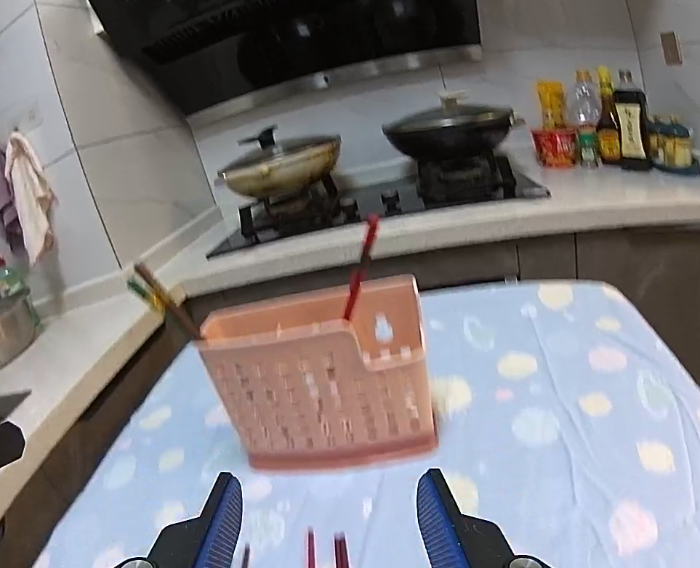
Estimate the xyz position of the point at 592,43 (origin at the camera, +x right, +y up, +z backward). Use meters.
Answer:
(0.732, 0.777, -1.099)

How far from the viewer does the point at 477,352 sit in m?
0.51

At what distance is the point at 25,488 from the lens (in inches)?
16.64

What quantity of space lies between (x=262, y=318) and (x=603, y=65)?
1341mm

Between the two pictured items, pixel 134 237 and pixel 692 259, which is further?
pixel 134 237

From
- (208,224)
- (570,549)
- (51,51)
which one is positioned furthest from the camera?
(208,224)

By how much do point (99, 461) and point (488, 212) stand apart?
0.80m

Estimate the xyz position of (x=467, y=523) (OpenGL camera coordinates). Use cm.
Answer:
(2.6, -5.1, -8.5)

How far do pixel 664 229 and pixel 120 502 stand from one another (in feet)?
3.29

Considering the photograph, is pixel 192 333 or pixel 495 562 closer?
pixel 495 562

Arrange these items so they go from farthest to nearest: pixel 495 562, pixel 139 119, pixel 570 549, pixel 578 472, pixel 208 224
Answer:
pixel 208 224, pixel 139 119, pixel 578 472, pixel 570 549, pixel 495 562

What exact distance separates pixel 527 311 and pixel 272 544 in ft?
1.39

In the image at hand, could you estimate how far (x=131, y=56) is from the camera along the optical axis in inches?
39.26

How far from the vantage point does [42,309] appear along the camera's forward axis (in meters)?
0.98

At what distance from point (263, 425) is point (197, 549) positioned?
317 mm

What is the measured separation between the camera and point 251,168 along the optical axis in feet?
3.27

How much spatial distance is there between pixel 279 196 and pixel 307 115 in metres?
0.36

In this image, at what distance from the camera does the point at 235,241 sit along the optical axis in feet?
3.47

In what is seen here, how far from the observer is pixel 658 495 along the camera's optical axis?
0.870 feet

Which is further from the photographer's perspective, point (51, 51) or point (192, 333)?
point (51, 51)

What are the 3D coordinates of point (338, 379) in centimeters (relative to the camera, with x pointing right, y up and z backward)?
(-0.9, -7.5, -34.9)

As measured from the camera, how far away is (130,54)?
0.98 meters

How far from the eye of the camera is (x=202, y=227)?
1299 mm
